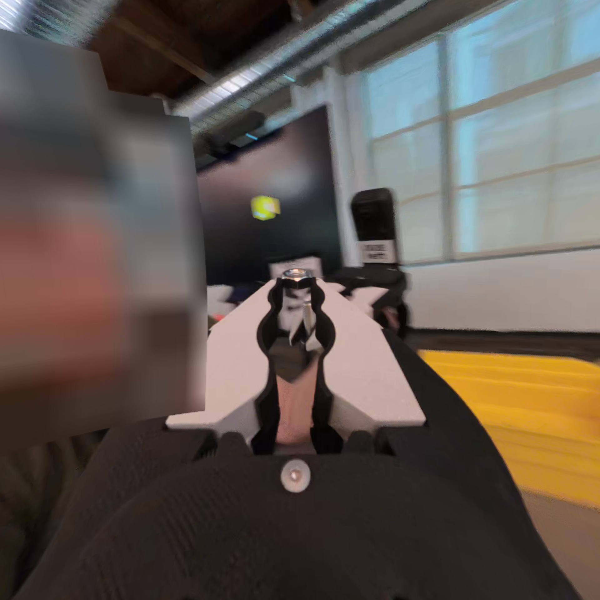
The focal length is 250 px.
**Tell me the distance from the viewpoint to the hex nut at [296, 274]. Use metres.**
0.15

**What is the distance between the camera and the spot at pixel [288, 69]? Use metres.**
2.25

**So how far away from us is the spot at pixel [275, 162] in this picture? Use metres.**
1.61

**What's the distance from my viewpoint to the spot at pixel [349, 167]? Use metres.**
2.71

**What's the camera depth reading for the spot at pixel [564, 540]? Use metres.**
0.28

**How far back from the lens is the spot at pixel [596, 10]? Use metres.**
1.82

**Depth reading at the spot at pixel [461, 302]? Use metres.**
2.56

